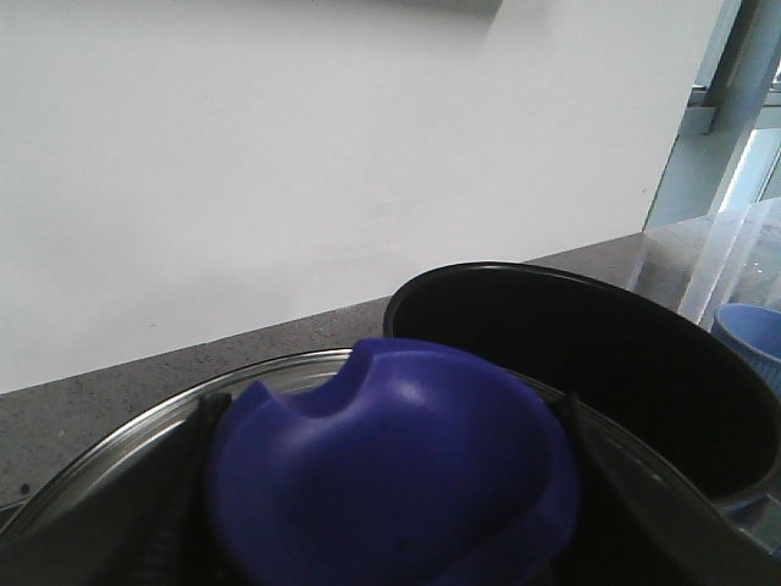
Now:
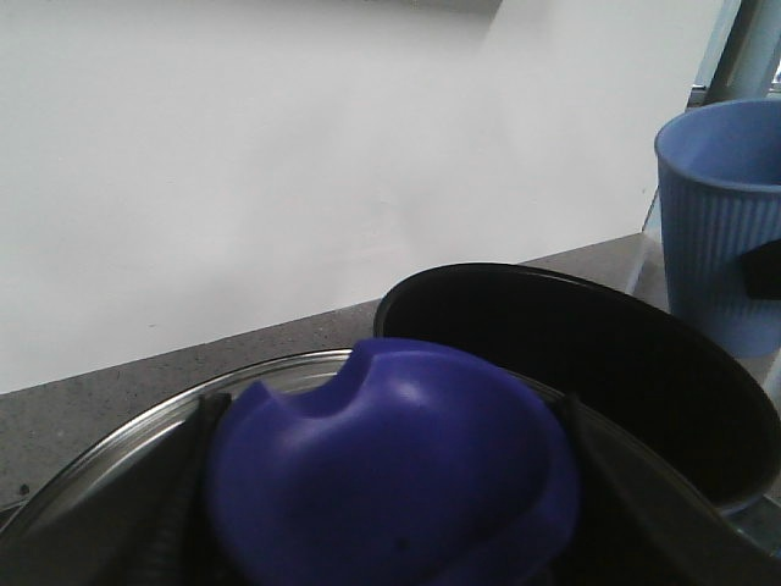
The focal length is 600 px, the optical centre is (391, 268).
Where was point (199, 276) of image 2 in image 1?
[199, 276]
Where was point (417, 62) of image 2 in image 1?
[417, 62]
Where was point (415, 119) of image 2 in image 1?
[415, 118]
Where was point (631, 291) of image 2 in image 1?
[632, 289]
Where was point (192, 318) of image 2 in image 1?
[192, 317]
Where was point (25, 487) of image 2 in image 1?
[25, 487]
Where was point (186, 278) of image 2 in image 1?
[186, 278]
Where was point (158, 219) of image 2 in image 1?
[158, 218]
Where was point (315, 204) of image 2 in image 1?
[315, 204]
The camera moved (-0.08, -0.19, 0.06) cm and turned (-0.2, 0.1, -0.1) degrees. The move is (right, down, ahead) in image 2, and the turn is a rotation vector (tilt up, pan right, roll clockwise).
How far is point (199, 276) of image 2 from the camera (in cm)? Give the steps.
In image 1: (199, 276)
Lens distortion: small
Corrected for the turn = (199, 276) rotated by (0.2, -0.1, 0.1) degrees = (198, 274)
Parallax in y = 274 − 276 = -2 px, too small to triangulate
Estimated depth ≈ 42.9 cm
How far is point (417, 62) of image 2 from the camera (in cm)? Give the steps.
In image 1: (417, 62)
Lens distortion: small
Corrected for the turn = (417, 62) rotated by (0.2, -0.1, 0.1) degrees = (416, 60)
Parallax in y = 60 − 62 = -2 px, too small to triangulate
Estimated depth ≈ 45.8 cm
